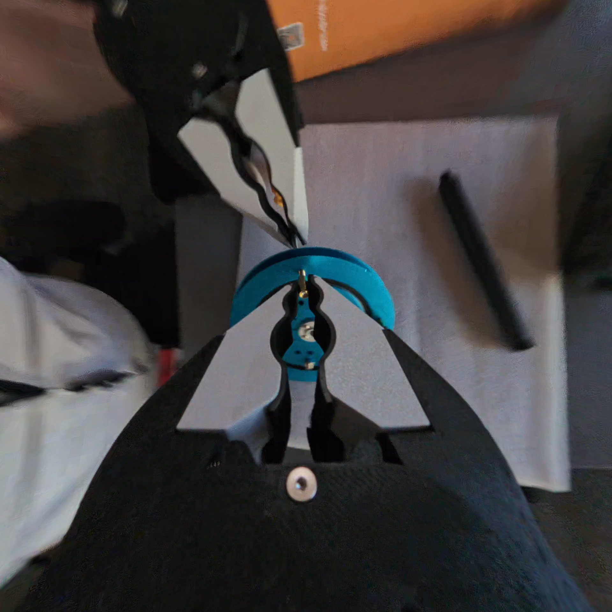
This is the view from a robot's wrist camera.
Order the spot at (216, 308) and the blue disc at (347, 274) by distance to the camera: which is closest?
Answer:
the blue disc at (347, 274)
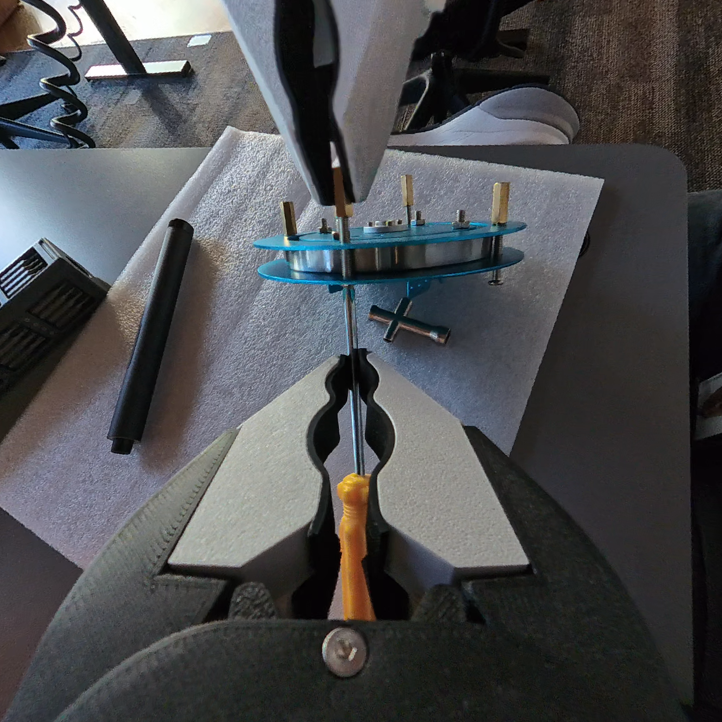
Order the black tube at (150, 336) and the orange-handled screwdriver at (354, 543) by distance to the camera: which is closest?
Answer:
the orange-handled screwdriver
